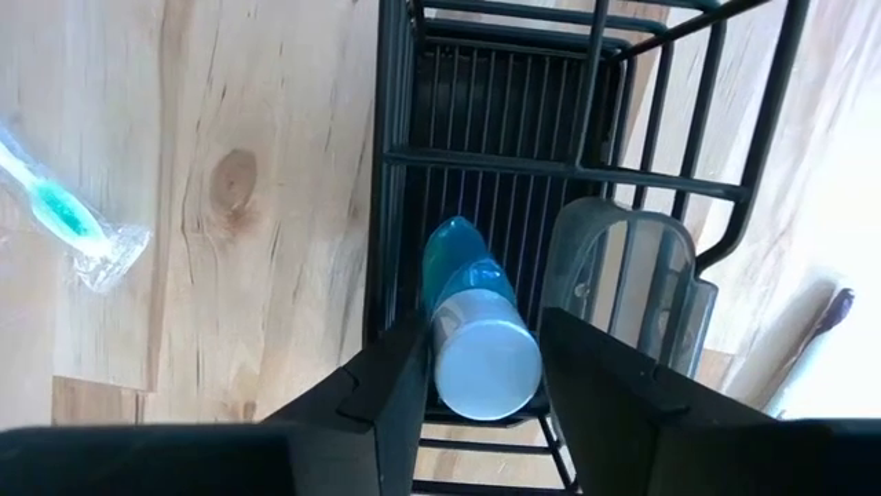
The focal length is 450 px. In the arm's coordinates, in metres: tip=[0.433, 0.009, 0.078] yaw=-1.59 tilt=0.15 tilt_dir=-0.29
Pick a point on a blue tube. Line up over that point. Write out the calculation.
Blue tube: at (468, 324)
Going straight down, the gripper lands at: (492, 322)
Offset right in the image ≈ -0.008 m
Offset up in the image ≈ 0.008 m
Image right, in the arm's axes = (cos(yaw), sin(yaw)) = (cos(-1.59), sin(-1.59)) = (-0.019, -1.000)
Image up, in the arm's axes = (-sin(yaw), cos(yaw)) = (1.000, -0.019)
Move = offset right · image right + offset up · image up = -0.008 · (-0.019, -1.000) + 0.008 · (1.000, -0.019) = (0.008, 0.008) m
New position = tip + move = (0.433, 0.009) + (0.008, 0.008) = (0.441, 0.017) m
Distance to move = √(0.008² + 0.008²) = 0.011 m
Lined up before the move (within 0.02 m)? 0.011 < 0.02, so yes
